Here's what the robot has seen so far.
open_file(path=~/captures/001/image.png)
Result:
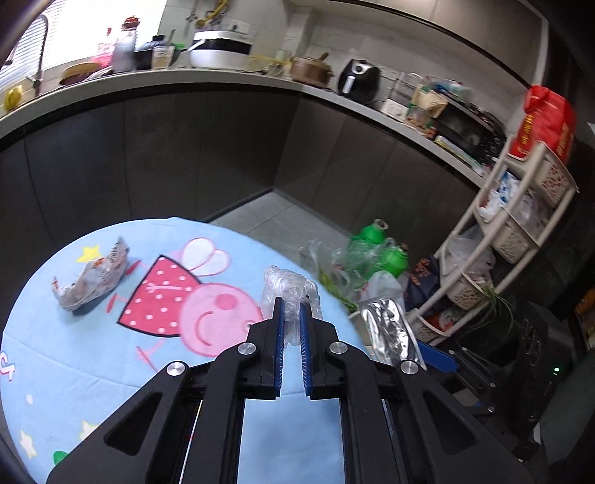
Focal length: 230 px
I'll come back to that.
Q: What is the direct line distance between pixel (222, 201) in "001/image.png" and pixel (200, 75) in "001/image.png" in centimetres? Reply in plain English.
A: Roughly 72.0 centimeters.
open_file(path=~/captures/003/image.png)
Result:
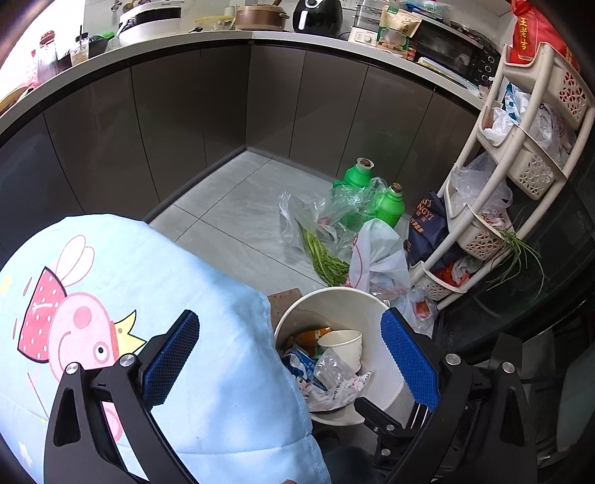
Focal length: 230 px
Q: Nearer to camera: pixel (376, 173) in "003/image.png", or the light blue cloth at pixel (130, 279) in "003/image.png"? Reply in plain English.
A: Closer: the light blue cloth at pixel (130, 279) in "003/image.png"
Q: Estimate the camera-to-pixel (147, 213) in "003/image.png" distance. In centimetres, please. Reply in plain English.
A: I'd estimate 88.8 centimeters.
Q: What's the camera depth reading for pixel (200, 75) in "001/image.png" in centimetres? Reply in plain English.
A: Roughly 57.9 centimeters.
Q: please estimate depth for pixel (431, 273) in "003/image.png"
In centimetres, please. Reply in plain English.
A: I'd estimate 71.5 centimeters.
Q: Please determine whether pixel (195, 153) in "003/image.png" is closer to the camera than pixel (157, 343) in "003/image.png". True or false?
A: false
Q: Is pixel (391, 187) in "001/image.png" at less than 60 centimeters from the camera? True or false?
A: false
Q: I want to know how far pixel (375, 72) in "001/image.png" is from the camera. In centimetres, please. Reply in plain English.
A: Roughly 104.4 centimeters from the viewpoint.
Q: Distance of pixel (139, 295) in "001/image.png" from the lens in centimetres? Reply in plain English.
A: Close to 24.8 centimeters.
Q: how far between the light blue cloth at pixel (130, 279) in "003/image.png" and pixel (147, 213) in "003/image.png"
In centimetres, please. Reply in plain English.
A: Somewhere around 88.5 centimeters.
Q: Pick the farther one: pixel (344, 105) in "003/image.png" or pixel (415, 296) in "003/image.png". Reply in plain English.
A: It would be pixel (344, 105) in "003/image.png".
